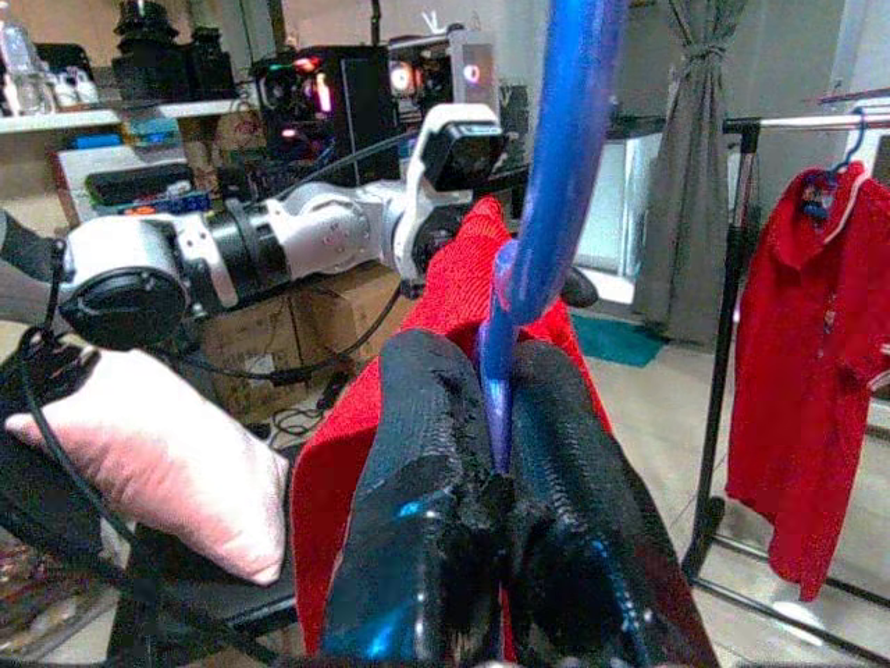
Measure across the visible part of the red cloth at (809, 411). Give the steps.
Physical size ≈ 55.5 cm
Endpoints: (797, 581), (822, 229)
Size in pixels = √((822 - 797)² + (581 - 229)²) = 353 px
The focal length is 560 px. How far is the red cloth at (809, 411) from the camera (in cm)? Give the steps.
Depth = focal length · physical size / size in pixels = 560 · 55.5 / 353 = 88.0 cm
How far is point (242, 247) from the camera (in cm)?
37.5
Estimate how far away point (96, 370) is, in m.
0.81
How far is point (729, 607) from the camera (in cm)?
101.7
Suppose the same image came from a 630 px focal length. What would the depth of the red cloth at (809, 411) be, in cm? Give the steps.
Depth = focal length · physical size / size in pixels = 630 · 55.5 / 353 = 99.1 cm
